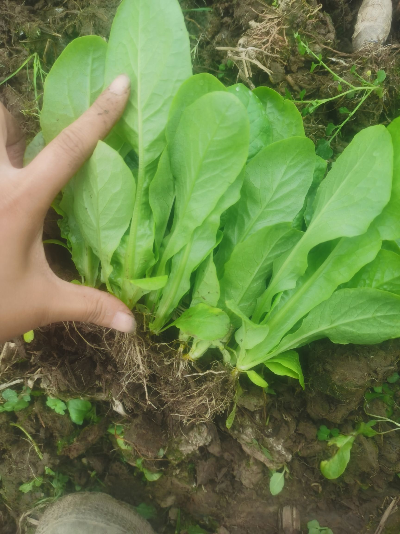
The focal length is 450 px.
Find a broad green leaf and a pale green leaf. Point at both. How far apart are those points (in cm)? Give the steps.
Broad green leaf: pixel (60, 116), depth ≈ 26.7 cm
Pale green leaf: pixel (339, 205), depth ≈ 26.3 cm
Gap across the image ≈ 17.3 cm
Depth gap = 26.7 - 26.3 = 0.4 cm
Distance = sqrt(gap across the image^2 + depth gap^2) = sqrt(17.3^2 + 0.4^2) = 17.3 cm
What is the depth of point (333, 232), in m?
0.263
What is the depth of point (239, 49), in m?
0.318
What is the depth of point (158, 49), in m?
0.250
